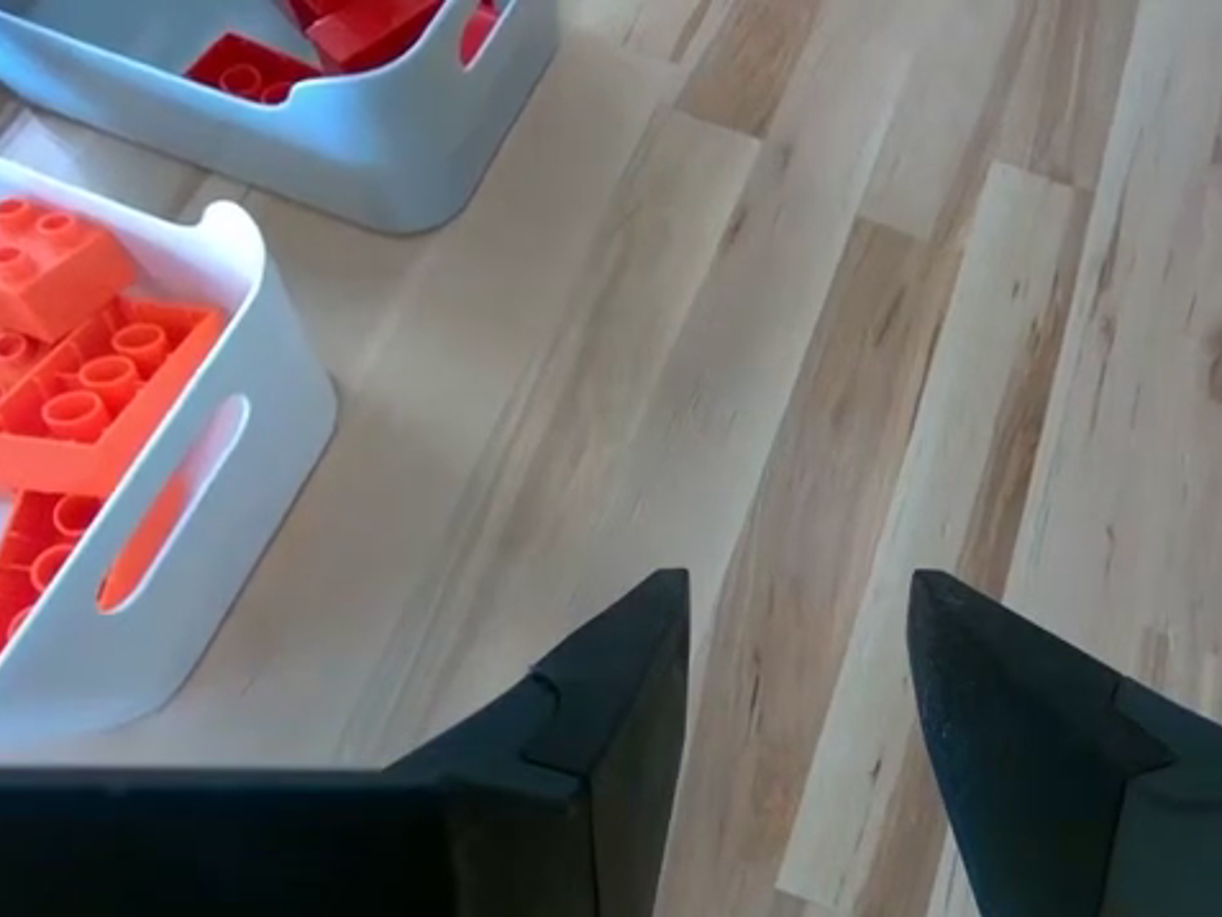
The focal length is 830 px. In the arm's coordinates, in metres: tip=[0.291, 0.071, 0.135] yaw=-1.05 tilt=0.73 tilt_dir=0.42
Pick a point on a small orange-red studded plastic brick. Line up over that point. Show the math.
Small orange-red studded plastic brick: pixel (32, 267)
Where the gripper would land: (727, 717)
Gap right in the picture: about -0.193 m
Gap up in the picture: about 0.110 m
Picture right, in the arm's axes = (cos(yaw), sin(yaw)) = (cos(-1.05), sin(-1.05)) = (0.498, -0.867)
Picture up, in the arm's axes = (-sin(yaw), cos(yaw)) = (0.867, 0.498)
Move = gap right * picture right + gap up * picture up = -0.193 * (0.498, -0.867) + 0.110 * (0.867, 0.498) = (-0.001, 0.222) m
Goal = tip + move = (0.291, 0.071) + (-0.001, 0.222) = (0.290, 0.293) m
Length of the move = sqrt((-0.001)^2 + 0.222^2) = 0.222 m
Lined up before the move (within 0.02 m)? 0.222 >= 0.02, so no
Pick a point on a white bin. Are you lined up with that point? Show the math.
White bin: pixel (375, 149)
Where the gripper would land: (727, 717)
Gap right in the picture: about -0.109 m
Gap up in the picture: about 0.157 m
Picture right, in the arm's axes = (cos(yaw), sin(yaw)) = (cos(-1.05), sin(-1.05)) = (0.498, -0.867)
Picture up, in the arm's axes = (-sin(yaw), cos(yaw)) = (0.867, 0.498)
Move = gap right * picture right + gap up * picture up = -0.109 * (0.498, -0.867) + 0.157 * (0.867, 0.498) = (0.082, 0.173) m
Goal = tip + move = (0.291, 0.071) + (0.082, 0.173) = (0.373, 0.244) m
Length of the move = sqrt(0.082^2 + 0.173^2) = 0.191 m
Lined up (within 0.02 m)? 0.191 >= 0.02, so no
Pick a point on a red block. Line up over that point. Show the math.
Red block: pixel (244, 67)
Where the gripper would land: (727, 717)
Gap right in the picture: about -0.168 m
Gap up in the picture: about 0.208 m
Picture right, in the arm's axes = (cos(yaw), sin(yaw)) = (cos(-1.05), sin(-1.05)) = (0.498, -0.867)
Picture up, in the arm's axes = (-sin(yaw), cos(yaw)) = (0.867, 0.498)
Move = gap right * picture right + gap up * picture up = -0.168 * (0.498, -0.867) + 0.208 * (0.867, 0.498) = (0.097, 0.249) m
Goal = tip + move = (0.291, 0.071) + (0.097, 0.249) = (0.388, 0.320) m
Length of the move = sqrt(0.097^2 + 0.249^2) = 0.267 m
Lined up before the move (within 0.02 m)? 0.267 >= 0.02, so no
